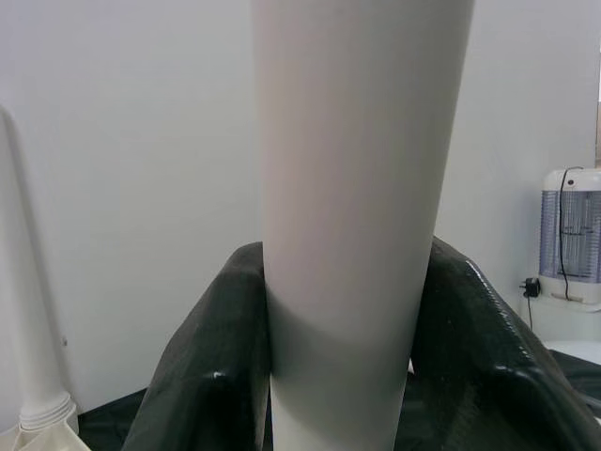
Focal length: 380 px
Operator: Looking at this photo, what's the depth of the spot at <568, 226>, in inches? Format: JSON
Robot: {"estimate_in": 35.1}
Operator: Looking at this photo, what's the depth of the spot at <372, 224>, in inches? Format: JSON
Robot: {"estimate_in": 2.4}
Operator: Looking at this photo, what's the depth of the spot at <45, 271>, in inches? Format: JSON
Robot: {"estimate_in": 18.4}
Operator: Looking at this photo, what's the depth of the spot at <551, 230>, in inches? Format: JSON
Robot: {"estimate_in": 36.0}
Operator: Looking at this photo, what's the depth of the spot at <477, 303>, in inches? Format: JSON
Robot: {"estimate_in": 2.4}
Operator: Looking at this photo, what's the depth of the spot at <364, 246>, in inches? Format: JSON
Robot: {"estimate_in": 2.4}
